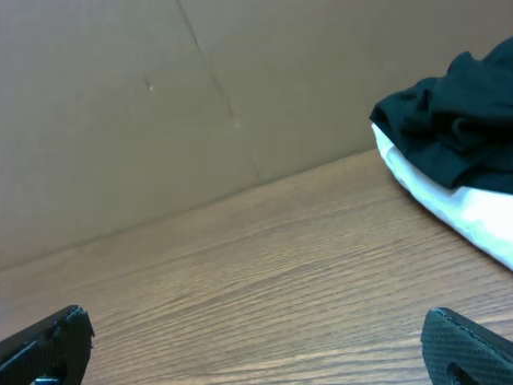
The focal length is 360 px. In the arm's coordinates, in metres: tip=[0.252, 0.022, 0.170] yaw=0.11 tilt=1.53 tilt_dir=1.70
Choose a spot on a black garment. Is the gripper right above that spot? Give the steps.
Black garment: pixel (498, 126)
Where the gripper would land: below the picture
Error right in the picture ~ 0.177 m
Error up in the picture ~ 0.210 m
Picture right, in the arm's axes = (cos(yaw), sin(yaw)) = (cos(0.11), sin(0.11)) = (0.994, 0.110)
Picture up, in the arm's axes = (-sin(yaw), cos(yaw)) = (-0.110, 0.994)
Move = error right * picture right + error up * picture up = 0.177 * (0.994, 0.110) + 0.210 * (-0.110, 0.994) = (0.153, 0.228) m
Target = tip + move = (0.252, 0.022) + (0.153, 0.228) = (0.405, 0.250) m
Length of the move = sqrt(0.153**2 + 0.228**2) = 0.275 m
Lined up (within 0.02 m)? 0.275 >= 0.02, so no
